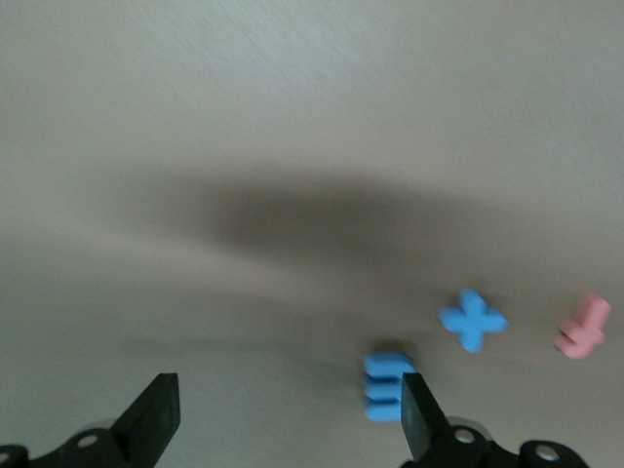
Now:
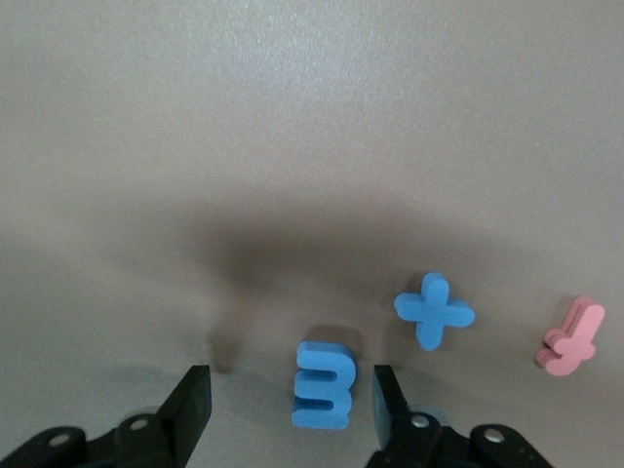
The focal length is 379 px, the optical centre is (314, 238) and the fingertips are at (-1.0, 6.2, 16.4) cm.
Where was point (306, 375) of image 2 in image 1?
[375, 381]
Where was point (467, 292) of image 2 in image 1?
[497, 301]
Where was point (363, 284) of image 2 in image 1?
[412, 304]
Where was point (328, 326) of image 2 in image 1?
[386, 339]
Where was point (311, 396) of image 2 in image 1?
[381, 396]
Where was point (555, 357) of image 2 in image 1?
[571, 343]
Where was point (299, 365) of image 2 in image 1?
[368, 373]
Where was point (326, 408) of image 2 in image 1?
[394, 405]
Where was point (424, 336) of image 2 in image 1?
[466, 341]
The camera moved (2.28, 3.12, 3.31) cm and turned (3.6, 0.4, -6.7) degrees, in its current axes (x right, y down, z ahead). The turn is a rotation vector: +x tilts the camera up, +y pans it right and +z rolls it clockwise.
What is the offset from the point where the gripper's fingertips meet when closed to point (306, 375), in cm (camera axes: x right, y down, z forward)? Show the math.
In image 1: (375, 381)
Lens distortion: small
Without the rotation = (375, 381) rotated by (-3.6, -0.4, 6.7) degrees = (355, 415)
Parallax in x = 355 - 306 = 49 px
Pixels from centre = 355 - 314 = 41 px
Depth = (focal length * move right - pixels from centre * move ahead) / parallax = (379 * 2.28 - 41 * 3.31) / 49 = (864.12 - 135.71) / 49 = 728.41 / 49 = 14.9 cm
Right of the camera = (x - centre x) * depth / focal length = (306 - 314) * 14.9 / 379 = -0.3 cm
Down from the camera = (y - centre y) * depth / focal length = (375 - 238) * 14.9 / 379 = 5.4 cm
From the fingertips = (right, down, depth) - fingertips = (-0.3, 5.4, 14.9) - (-1.0, 6.2, 16.4) = (0.7, -0.8, -1.5) cm
If I closed now, would that point be between the fingertips? yes
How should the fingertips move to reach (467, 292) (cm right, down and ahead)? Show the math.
In image 1: (497, 301)
Lens distortion: small
Without the rotation = (497, 301) rotated by (-3.6, -0.4, 6.7) degrees = (486, 347)
Parallax in y = 347 - 292 = 55 px
Pixels from centre = 347 - 238 = 109 px
Depth = (focal length * move down - pixels from centre * move ahead) / parallax = (379 * 3.12 - 109 * 3.31) / 55 = (1182.48 - 360.79) / 55 = 821.69 / 55 = 14.9 cm
Right of the camera = (x - centre x) * depth / focal length = (467 - 314) * 14.9 / 379 = 6.0 cm
Down from the camera = (y - centre y) * depth / focal length = (292 - 238) * 14.9 / 379 = 2.1 cm
From the fingertips = (right, down, depth) - fingertips = (6.0, 2.1, 14.9) - (-1.0, 6.2, 16.4) = (7.0, -4.1, -1.5) cm
If I closed now, would that point be between the fingertips? no
